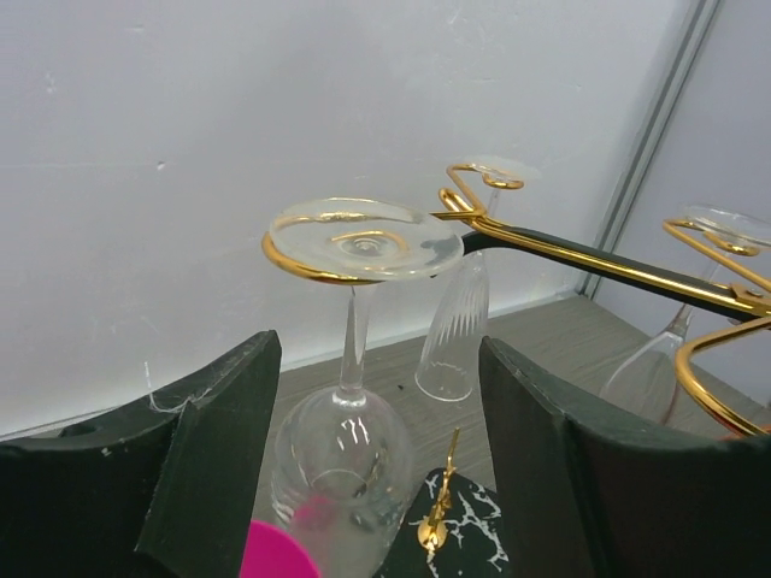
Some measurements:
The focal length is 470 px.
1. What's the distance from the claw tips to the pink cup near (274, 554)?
127 millimeters.
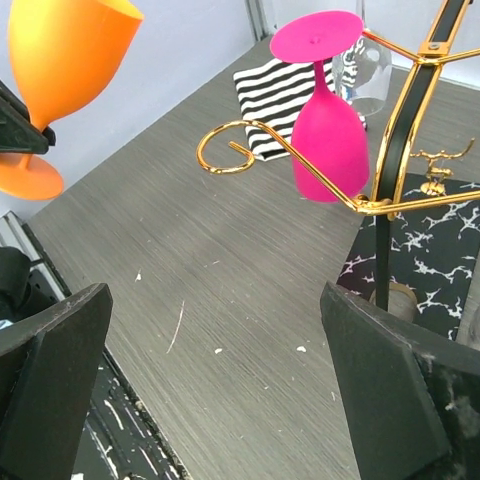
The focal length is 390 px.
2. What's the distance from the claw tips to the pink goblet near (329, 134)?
275 millimeters.
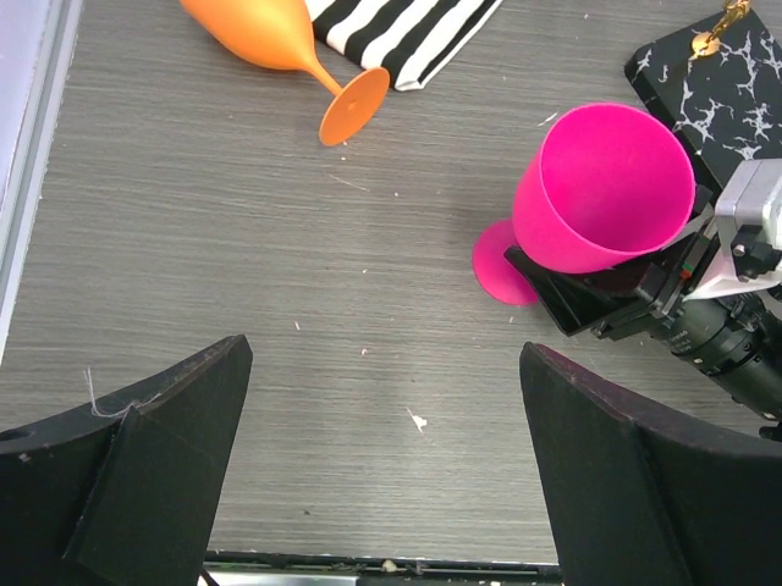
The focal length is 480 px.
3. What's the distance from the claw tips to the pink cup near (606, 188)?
214 millimeters.
